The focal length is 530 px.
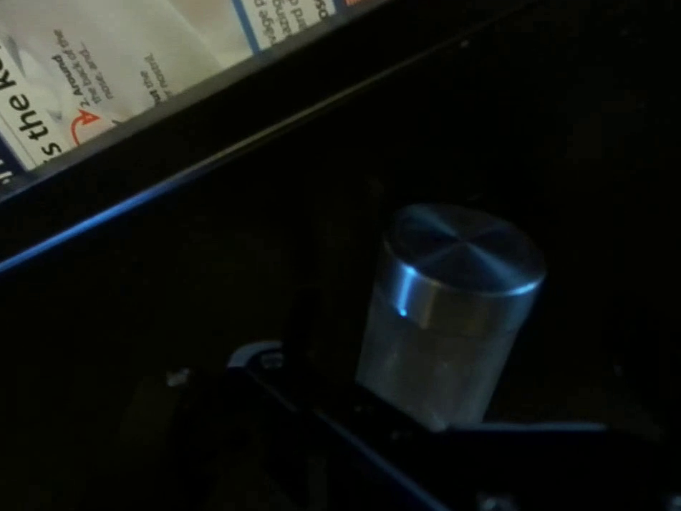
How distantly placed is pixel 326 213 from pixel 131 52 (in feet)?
0.296

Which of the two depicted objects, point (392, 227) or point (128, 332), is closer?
point (392, 227)

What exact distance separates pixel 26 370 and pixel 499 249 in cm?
15.7

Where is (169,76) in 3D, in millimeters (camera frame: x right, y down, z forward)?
(-59, -62, 187)

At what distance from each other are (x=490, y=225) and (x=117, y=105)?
0.448 ft

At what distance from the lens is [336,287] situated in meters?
0.173

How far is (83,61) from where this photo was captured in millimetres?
182

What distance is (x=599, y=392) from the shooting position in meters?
0.219

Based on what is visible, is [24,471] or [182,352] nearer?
[182,352]

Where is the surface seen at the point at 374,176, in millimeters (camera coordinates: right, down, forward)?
(10, -23, 152)

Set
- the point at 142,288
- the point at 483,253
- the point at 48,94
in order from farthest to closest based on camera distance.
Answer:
the point at 48,94 → the point at 142,288 → the point at 483,253

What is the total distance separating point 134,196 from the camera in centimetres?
14.8

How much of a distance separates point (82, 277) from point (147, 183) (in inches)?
1.50

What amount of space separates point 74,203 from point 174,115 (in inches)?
1.52

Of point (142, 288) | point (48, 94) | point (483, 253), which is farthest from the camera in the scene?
point (48, 94)

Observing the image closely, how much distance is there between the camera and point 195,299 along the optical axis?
17.0cm

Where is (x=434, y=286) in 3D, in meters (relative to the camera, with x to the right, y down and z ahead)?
(0.022, 0.007, 0.124)

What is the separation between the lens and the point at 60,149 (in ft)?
0.646

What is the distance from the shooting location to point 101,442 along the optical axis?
0.203m

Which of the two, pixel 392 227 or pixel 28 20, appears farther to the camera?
pixel 28 20

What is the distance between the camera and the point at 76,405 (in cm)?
19.1

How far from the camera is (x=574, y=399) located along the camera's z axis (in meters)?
0.220

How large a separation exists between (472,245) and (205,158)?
0.248ft
